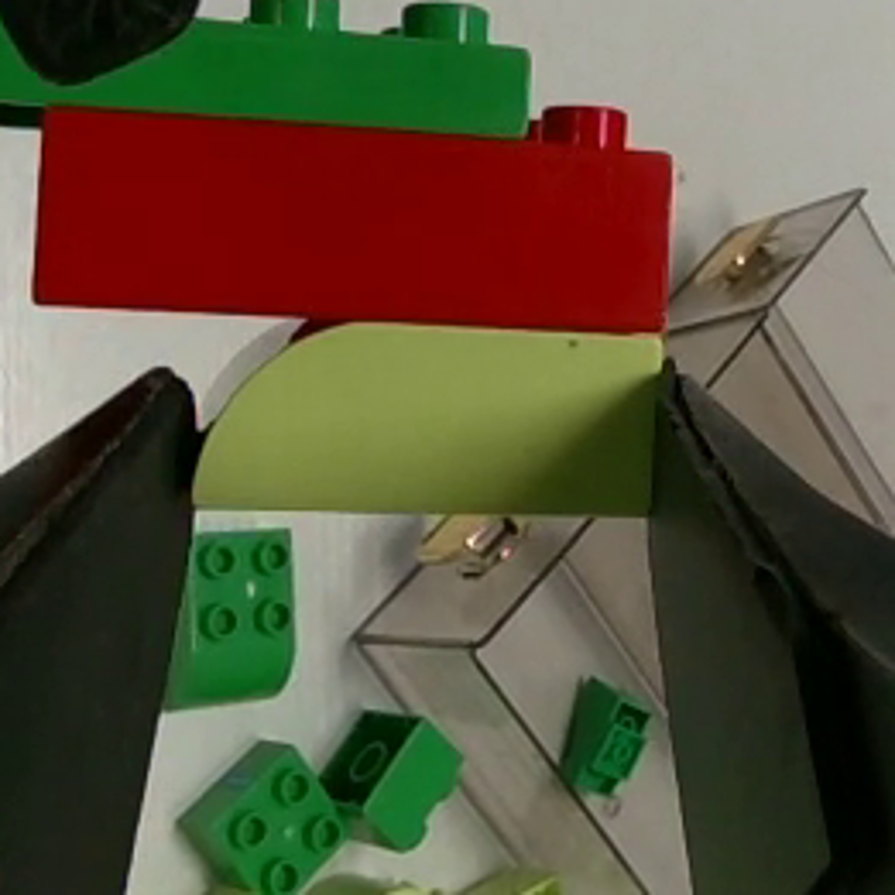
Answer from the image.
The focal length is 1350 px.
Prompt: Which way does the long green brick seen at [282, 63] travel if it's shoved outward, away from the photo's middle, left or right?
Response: left

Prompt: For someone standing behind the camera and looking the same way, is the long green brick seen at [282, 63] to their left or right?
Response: left

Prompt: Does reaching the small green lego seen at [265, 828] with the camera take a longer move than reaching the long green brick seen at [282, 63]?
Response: yes

